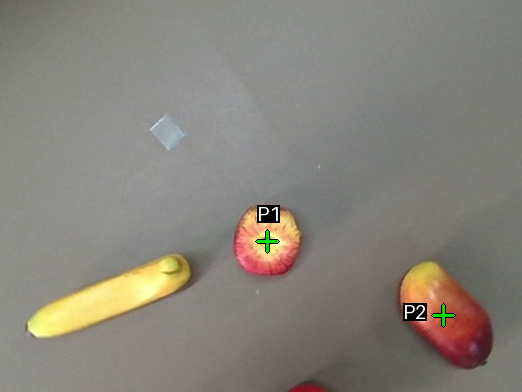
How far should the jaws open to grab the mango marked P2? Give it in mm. 63 millimeters.
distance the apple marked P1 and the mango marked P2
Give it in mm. 189 millimeters.
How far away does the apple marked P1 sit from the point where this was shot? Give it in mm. 509 millimeters.
